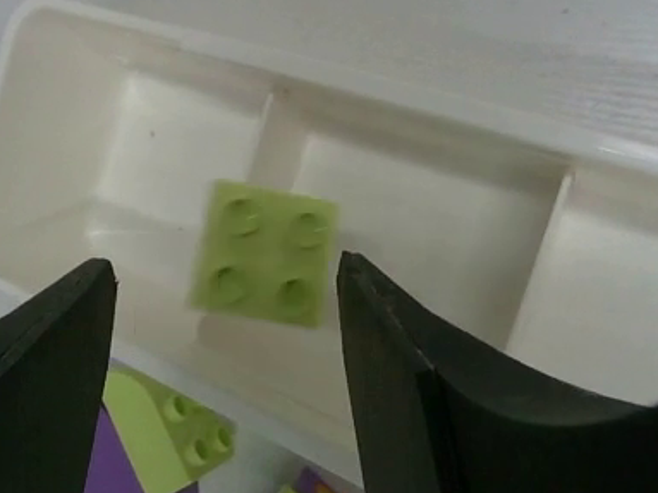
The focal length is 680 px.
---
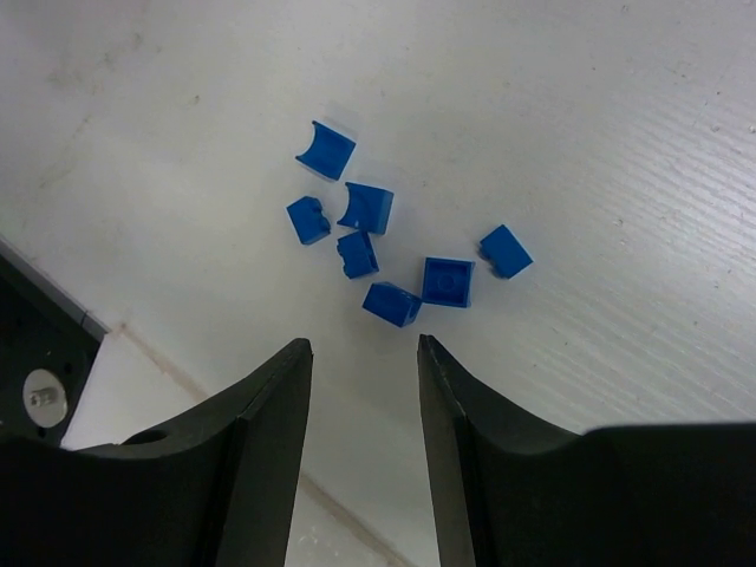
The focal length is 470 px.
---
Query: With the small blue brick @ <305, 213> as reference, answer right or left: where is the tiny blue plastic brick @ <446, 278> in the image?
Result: right
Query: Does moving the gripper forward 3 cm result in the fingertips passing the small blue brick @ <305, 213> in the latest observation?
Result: No
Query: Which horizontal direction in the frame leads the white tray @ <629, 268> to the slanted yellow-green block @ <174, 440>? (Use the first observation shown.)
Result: left
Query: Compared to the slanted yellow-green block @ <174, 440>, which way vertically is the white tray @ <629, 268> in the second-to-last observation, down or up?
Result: up
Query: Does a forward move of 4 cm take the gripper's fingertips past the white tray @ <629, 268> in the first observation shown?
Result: Yes
